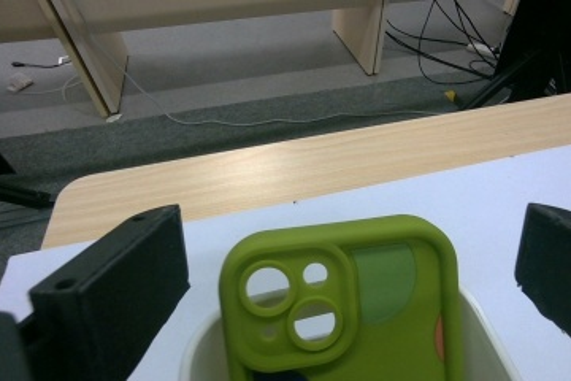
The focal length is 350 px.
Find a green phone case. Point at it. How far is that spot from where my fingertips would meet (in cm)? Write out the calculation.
Where the fingertips would meet: pixel (352, 213), depth ≈ 11.4 cm
Green phone case: pixel (344, 310), depth ≈ 10.8 cm
Forward = object depth - fingertip depth = 10.8 - 11.4 = -0.6 cm
Right of the fingertips ≈ -0.3 cm
Down from the fingertips ≈ 3.0 cm
Straight-line distance = sqrt(forward^2 + right^2 + down^2) = sqrt((-0.6)^2 + (-0.3)^2 + 3.0^2) = 3.1 cm
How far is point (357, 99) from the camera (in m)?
1.561
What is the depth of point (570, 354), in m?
0.199
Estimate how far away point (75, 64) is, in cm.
126.2
